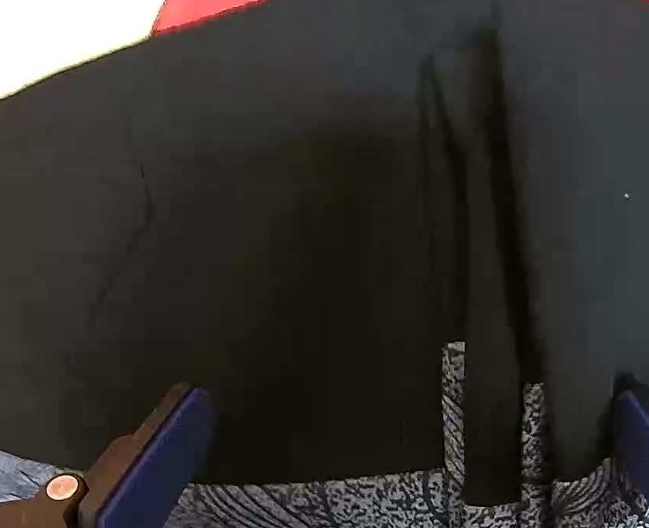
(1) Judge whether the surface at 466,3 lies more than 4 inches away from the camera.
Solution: Yes.
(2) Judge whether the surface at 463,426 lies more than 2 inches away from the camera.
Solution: Yes.
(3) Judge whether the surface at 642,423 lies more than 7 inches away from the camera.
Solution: No.
